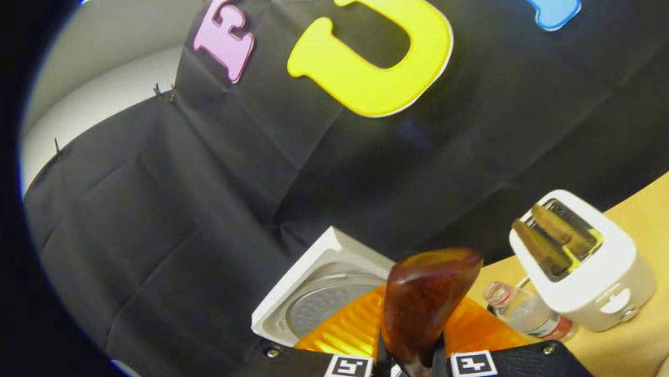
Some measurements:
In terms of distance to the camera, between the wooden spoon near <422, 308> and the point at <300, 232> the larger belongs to the point at <300, 232>.
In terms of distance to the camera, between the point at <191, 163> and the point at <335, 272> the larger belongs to the point at <191, 163>.
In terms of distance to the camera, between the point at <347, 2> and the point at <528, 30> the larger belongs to the point at <347, 2>.
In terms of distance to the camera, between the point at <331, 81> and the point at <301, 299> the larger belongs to the point at <331, 81>.
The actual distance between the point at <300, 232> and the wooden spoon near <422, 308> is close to 31 inches.
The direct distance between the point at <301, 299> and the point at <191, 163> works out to 33 inches.
